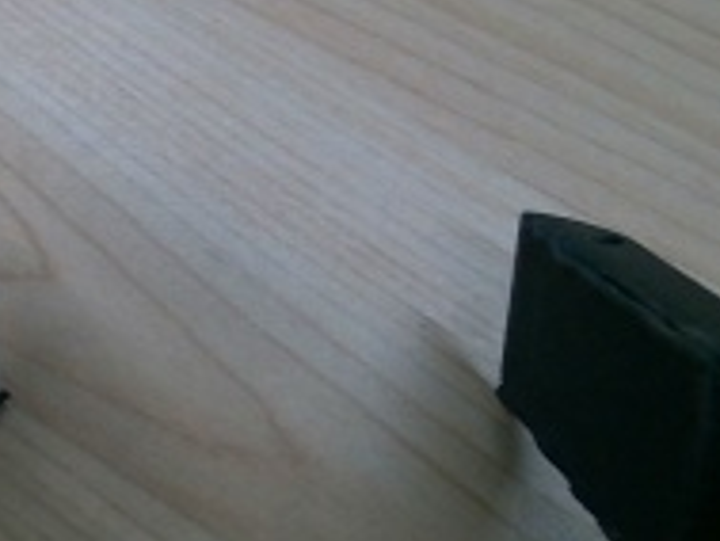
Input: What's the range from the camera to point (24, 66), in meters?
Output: Maybe 0.122 m.
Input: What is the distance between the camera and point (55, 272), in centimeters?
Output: It's about 11.2 cm away.
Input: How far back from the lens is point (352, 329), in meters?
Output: The depth is 0.120 m.
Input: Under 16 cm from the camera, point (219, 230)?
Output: Yep
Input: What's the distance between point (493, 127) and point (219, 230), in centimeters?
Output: About 4.8 cm, straight-line.
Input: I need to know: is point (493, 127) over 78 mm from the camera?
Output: Yep
